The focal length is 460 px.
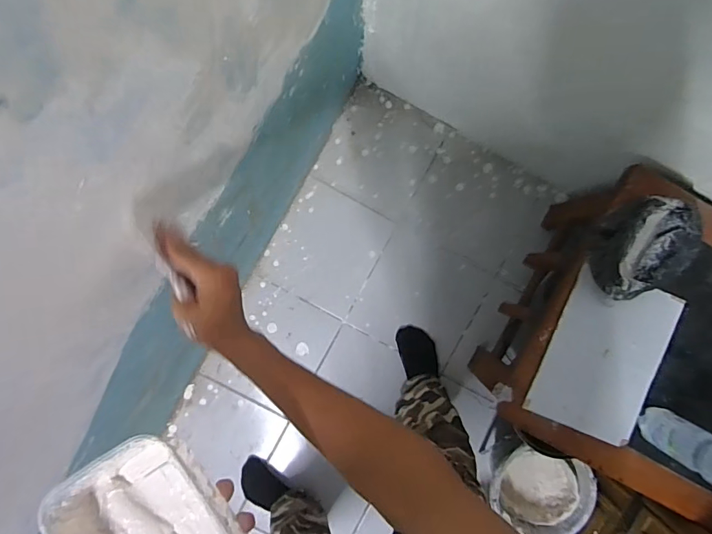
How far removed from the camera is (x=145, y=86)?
15.14 inches

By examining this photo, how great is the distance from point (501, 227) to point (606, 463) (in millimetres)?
577

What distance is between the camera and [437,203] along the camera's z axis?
116.1 centimetres

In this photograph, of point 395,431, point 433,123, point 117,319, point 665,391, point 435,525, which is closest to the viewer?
point 435,525

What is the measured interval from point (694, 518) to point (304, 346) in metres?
0.865

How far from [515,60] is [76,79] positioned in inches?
26.06

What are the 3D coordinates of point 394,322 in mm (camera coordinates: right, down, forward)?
(100, 140, 1176)

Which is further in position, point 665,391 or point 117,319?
point 665,391

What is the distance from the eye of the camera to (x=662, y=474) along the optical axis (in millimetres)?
812

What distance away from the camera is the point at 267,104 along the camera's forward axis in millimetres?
658

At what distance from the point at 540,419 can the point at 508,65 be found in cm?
61.7

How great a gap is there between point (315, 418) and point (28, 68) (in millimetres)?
348

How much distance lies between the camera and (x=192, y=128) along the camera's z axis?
501 mm

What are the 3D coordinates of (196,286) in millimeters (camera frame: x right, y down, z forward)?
(-162, 19, 483)

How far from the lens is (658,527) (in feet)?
2.925

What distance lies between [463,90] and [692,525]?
0.929m

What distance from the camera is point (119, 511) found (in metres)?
0.386

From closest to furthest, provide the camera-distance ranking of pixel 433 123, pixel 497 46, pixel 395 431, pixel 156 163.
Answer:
pixel 395 431 → pixel 156 163 → pixel 497 46 → pixel 433 123

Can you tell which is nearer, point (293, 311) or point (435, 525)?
point (435, 525)

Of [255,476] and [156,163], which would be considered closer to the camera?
[156,163]

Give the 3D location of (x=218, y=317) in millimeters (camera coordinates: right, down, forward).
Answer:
(-140, 51, 485)

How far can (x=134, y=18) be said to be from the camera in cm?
32.7

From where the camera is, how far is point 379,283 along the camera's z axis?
1.173m
